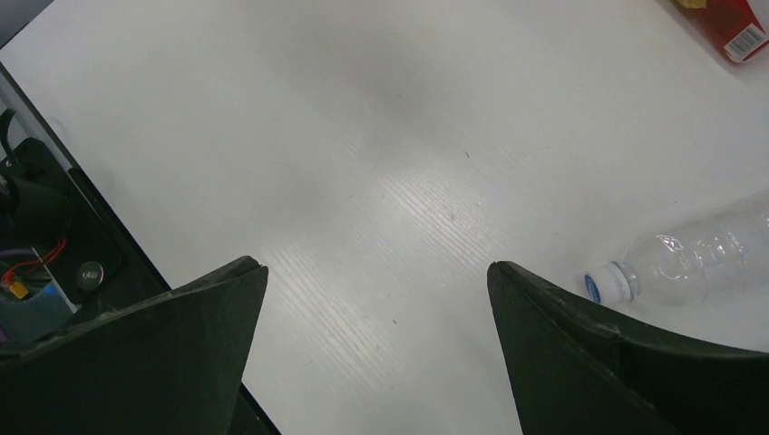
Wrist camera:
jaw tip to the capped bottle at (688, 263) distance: 25.9 centimetres
